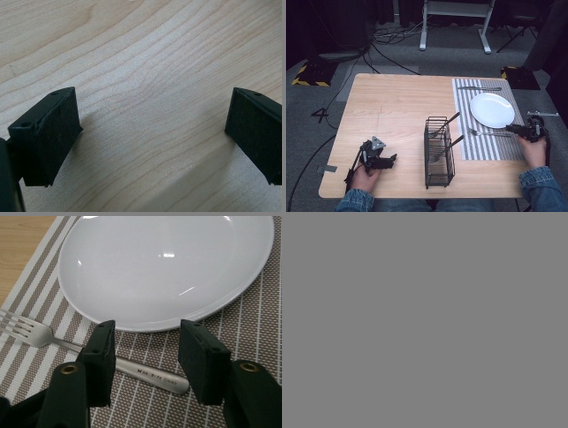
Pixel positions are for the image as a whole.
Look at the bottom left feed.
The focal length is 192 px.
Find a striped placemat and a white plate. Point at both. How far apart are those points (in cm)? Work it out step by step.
Striped placemat: at (270, 348), depth ≈ 13.2 cm
White plate: at (166, 269), depth ≈ 18.3 cm
Gap in the image plane ≈ 9.4 cm
Depth gap = 18.3 − 13.2 = 5.1 cm
Straight-line distance = √(gap in the image plane² + depth gap²) = √(9.4² + 5.1²) = 10.7 cm
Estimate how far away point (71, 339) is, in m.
0.180
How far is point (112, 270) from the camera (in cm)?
20.0
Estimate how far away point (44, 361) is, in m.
0.177
